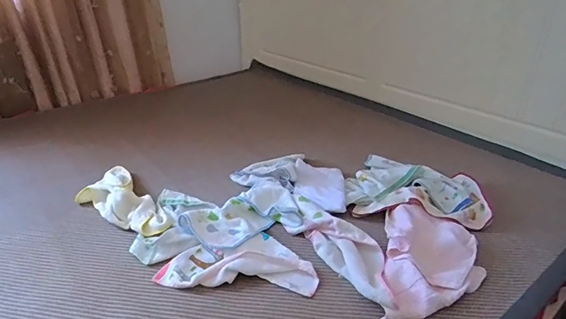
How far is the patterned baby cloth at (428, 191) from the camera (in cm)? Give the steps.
Opposite edges: (345, 191), (490, 207)
Physical size ≈ 40.6 cm
Size in pixels = √((490 - 345)² + (207 - 191)²) = 146 px
Focal length ≈ 390 px
Distance = focal length · physical size / size in pixels = 390 · 40.6 / 146 = 108.5 cm
